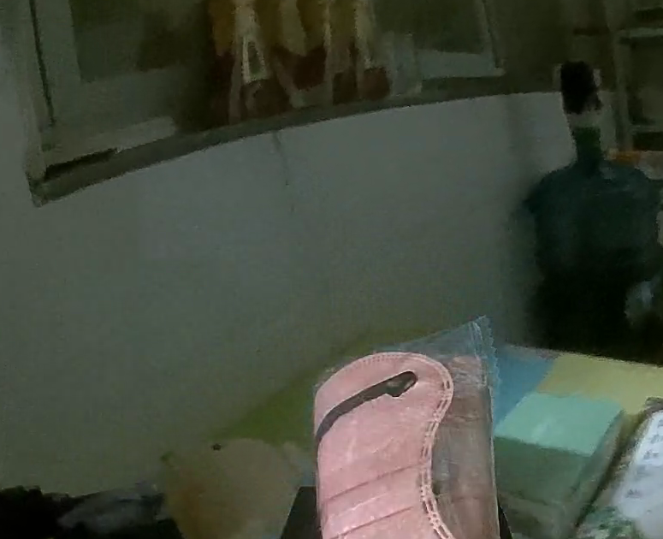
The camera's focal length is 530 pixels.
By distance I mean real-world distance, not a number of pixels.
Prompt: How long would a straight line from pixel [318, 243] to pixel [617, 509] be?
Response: Best guess: 43.8 cm.

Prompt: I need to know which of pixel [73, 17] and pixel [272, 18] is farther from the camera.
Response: It would be pixel [272, 18].

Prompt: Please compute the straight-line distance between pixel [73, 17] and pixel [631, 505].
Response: Looks like 59.1 cm.

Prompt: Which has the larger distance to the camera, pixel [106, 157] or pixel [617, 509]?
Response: Pixel [106, 157] is deeper.

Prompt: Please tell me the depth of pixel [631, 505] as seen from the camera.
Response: It's about 19.3 cm away.

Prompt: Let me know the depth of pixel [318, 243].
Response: Roughly 58.6 cm.

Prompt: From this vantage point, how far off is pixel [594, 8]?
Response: About 167.3 cm from the camera.

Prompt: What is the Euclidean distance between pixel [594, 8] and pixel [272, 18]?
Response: My estimate is 172.4 cm.

